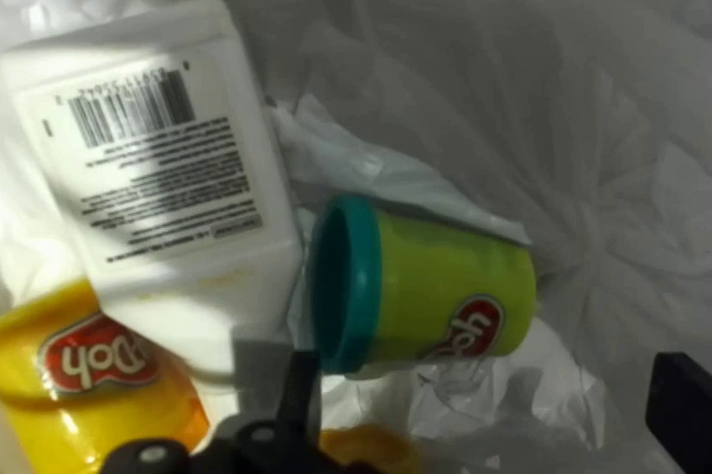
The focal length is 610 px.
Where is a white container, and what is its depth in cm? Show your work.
Pixel: (136, 95)
Edges: (110, 23), (234, 368)
Apparent size = sqrt((234 - 110)^2 + (368 - 23)^2) = 367 px
Actual size: about 9.0 cm
Distance = focal length * actual size / apparent size = 610 * 9.0 / 367 = 15.0 cm
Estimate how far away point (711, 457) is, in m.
0.131
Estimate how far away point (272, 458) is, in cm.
10.7
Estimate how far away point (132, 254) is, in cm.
15.4
